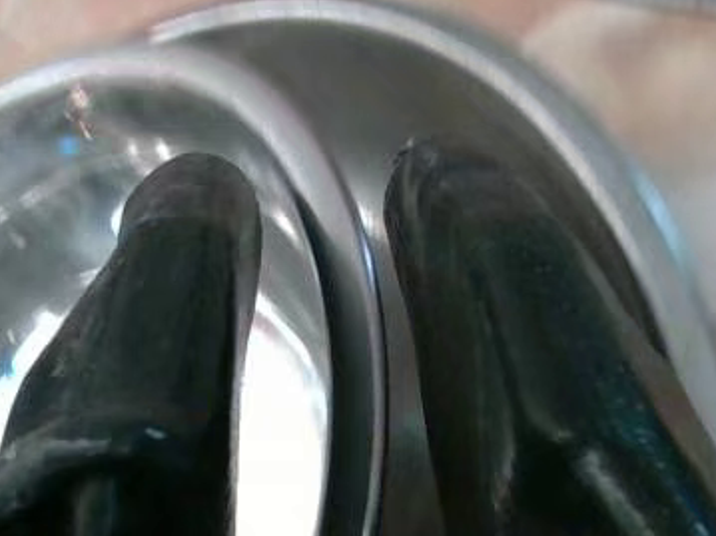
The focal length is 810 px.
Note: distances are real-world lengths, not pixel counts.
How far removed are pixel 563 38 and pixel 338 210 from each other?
65 millimetres

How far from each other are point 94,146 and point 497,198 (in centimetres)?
9.5

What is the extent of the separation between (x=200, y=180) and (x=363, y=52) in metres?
0.075

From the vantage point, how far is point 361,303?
0.317 feet

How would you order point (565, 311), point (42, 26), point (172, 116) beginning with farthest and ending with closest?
point (42, 26) → point (172, 116) → point (565, 311)

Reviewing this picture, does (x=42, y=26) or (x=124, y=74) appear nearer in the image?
(x=124, y=74)

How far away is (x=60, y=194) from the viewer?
0.522 ft

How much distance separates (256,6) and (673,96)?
0.269ft

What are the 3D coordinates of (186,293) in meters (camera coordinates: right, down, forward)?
(-0.014, 0.002, 0.067)

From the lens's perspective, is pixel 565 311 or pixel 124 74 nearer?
pixel 565 311

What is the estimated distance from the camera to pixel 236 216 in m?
0.082

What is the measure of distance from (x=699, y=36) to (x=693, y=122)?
1.8 centimetres

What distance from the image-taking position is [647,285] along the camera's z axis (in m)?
0.114

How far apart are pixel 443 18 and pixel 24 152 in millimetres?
85

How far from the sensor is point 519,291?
0.068 metres

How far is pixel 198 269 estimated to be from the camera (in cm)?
7.0

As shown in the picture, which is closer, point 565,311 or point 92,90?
point 565,311

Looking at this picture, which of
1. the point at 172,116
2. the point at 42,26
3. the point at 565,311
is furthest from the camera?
the point at 42,26

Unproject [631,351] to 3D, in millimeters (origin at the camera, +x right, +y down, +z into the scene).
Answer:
(23, 7, 68)

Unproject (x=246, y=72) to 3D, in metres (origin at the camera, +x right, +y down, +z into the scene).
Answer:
(-0.018, -0.032, 0.130)

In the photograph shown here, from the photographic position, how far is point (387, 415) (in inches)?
3.50

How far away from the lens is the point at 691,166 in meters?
0.125

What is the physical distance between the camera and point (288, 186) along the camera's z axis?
4.42 inches
